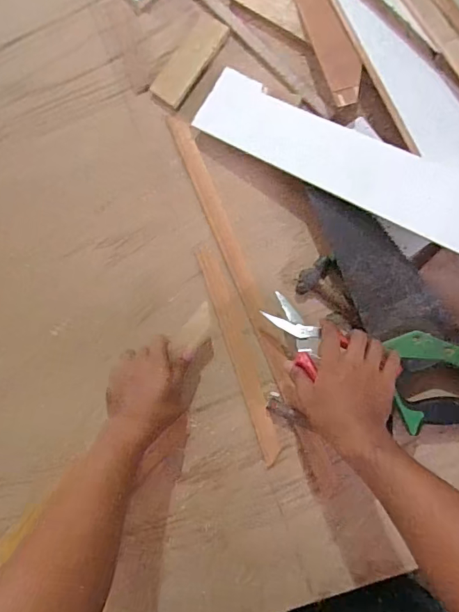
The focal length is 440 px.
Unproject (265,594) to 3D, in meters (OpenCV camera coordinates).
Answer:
(0.048, 0.389, 0.593)

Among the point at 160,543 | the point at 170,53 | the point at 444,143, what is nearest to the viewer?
the point at 444,143

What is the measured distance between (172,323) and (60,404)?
20.7 cm

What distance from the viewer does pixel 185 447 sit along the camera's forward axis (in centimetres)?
63.2

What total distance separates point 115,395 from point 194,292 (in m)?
0.19

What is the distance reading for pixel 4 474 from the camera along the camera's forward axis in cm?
64.6

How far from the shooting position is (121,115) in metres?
0.68

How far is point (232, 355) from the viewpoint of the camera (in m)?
0.63

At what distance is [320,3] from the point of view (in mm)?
628

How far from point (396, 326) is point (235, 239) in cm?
25.3

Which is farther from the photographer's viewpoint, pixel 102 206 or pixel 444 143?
pixel 102 206

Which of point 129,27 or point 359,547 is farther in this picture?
point 129,27

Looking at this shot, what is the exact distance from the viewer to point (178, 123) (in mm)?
669

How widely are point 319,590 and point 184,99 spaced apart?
2.368 ft

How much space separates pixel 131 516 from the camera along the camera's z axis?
2.048 ft

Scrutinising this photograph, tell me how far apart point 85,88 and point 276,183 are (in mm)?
343

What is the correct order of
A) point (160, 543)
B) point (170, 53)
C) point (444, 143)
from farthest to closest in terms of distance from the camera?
1. point (170, 53)
2. point (160, 543)
3. point (444, 143)

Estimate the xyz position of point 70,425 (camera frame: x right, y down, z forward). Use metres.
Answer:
(-0.236, 0.178, 0.651)

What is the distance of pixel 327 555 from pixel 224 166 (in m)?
0.57

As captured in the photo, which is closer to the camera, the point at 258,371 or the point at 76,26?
the point at 258,371

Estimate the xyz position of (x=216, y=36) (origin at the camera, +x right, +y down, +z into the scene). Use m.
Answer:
(-0.020, -0.413, 0.678)

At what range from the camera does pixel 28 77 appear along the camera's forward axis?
71.3 centimetres

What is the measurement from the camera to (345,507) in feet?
1.97
